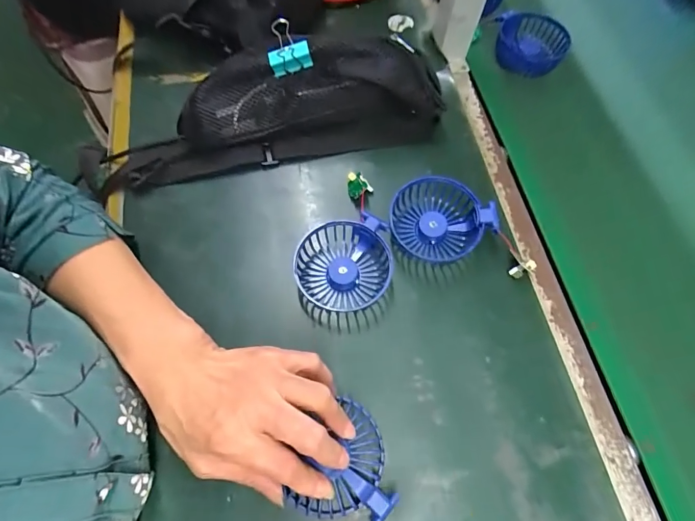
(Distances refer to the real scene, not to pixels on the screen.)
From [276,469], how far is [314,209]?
0.814 feet

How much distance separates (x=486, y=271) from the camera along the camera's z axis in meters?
0.379

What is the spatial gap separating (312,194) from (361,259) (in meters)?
0.094

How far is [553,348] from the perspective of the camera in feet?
1.151

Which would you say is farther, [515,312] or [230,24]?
[230,24]

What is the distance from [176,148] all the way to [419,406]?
0.363 meters

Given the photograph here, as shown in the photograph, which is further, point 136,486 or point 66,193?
point 66,193

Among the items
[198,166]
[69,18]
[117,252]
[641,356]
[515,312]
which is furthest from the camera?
[69,18]

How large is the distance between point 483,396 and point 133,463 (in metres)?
0.278

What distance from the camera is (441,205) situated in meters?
0.411

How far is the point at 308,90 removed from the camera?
1.359ft

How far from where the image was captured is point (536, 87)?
20.15 inches

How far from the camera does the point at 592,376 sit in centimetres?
34.9

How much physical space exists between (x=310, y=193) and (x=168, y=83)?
0.817ft

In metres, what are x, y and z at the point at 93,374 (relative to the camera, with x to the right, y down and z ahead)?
(-0.174, 0.078, 0.265)

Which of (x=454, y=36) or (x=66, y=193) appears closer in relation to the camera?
(x=66, y=193)

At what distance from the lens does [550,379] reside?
13.34 inches

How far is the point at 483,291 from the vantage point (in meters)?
0.373

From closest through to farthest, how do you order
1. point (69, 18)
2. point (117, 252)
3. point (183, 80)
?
1. point (117, 252)
2. point (183, 80)
3. point (69, 18)

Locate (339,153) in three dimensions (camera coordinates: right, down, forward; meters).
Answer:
(-0.010, -0.122, 0.441)

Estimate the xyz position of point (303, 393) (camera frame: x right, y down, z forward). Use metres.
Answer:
(-0.030, 0.091, 0.265)

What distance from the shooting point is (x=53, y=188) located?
1.039ft

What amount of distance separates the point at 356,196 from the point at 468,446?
0.252m
